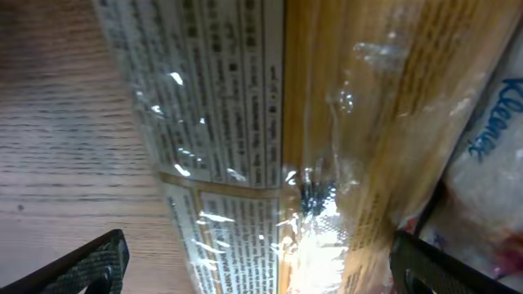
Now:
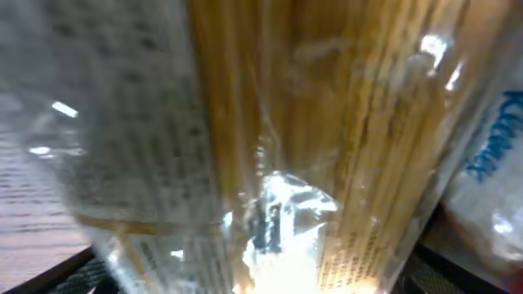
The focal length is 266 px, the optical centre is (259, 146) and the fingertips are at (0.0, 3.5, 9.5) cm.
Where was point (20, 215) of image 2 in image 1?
[84, 185]
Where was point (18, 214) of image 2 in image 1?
[83, 184]
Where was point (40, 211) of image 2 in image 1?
[101, 182]
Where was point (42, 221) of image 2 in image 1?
[101, 192]
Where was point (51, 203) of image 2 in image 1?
[112, 175]
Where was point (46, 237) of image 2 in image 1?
[102, 206]
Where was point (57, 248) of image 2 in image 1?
[109, 217]
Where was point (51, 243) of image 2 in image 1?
[106, 213]
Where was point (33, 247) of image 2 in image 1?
[90, 216]
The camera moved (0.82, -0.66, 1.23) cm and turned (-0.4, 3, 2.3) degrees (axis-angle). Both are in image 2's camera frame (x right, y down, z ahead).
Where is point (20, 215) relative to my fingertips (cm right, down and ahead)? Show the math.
Match in image 1: (84, 185)
Lens distortion: small
Without the rotation = (84, 185) rotated by (0.4, -3, -2.3) degrees = (65, 192)
Disparity in x = 65 − 20 = 45 px
Pixels from centre = 65 − 259 = -194 px
Depth = (focal length × move right − pixels from centre × move ahead) ÷ disparity = (266 × 0.82 − (-194) × 1.23) ÷ 45 = (218.12 − (-238.62)) ÷ 45 = 456.74 ÷ 45 = 10.1 cm
Right of the camera = (x − centre x) × depth ÷ focal length = (20 − 259) × 10.1 ÷ 266 = -9.1 cm
Down from the camera = (y − centre y) × depth ÷ focal length = (215 − 146) × 10.1 ÷ 266 = 2.6 cm
Offset = (right, down, depth) − fingertips = (-9.1, 2.6, 10.1) − (0.0, 3.5, 9.5) = (-9.1, -0.9, 0.6) cm
Would closing now pinch that exact spot? no
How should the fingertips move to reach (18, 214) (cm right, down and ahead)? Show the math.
Match in image 1: (83, 184)
Lens distortion: small
Without the rotation = (83, 184) rotated by (0.4, -3, -2.3) degrees = (64, 191)
Disparity in x = 64 − 18 = 46 px
Pixels from centre = 64 − 259 = -195 px
Depth = (focal length × move right − pixels from centre × move ahead) ÷ disparity = (266 × 0.82 − (-195) × 1.23) ÷ 46 = (218.12 − (-239.85)) ÷ 46 = 457.97 ÷ 46 = 10.0 cm
Right of the camera = (x − centre x) × depth ÷ focal length = (18 − 259) × 10.0 ÷ 266 = -9.1 cm
Down from the camera = (y − centre y) × depth ÷ focal length = (214 − 146) × 10.0 ÷ 266 = 2.6 cm
Offset = (right, down, depth) − fingertips = (-9.1, 2.6, 10.0) − (0.0, 3.5, 9.5) = (-9.1, -0.9, 0.5) cm
Would closing now pinch that exact spot? no
